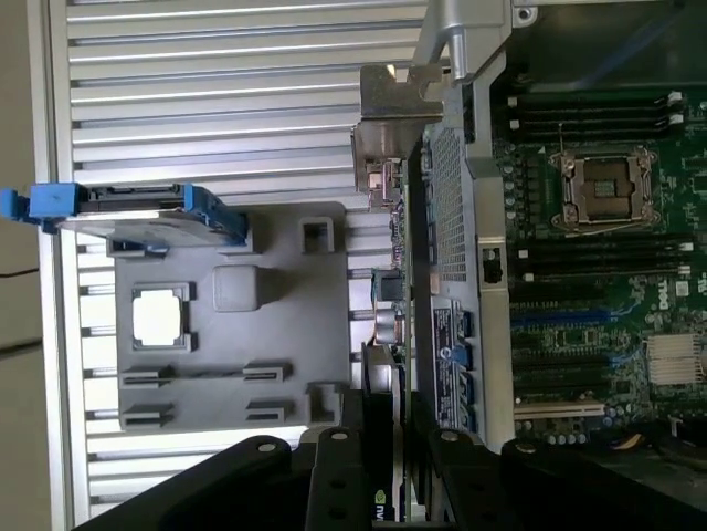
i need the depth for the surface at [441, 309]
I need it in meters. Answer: 0.396 m
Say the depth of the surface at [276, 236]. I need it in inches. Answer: 16.1 in
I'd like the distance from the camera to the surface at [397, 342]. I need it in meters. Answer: 0.166 m
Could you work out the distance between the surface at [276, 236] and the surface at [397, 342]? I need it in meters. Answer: 0.266 m
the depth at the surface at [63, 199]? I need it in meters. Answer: 0.254 m
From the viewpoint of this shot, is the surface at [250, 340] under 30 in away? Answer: yes
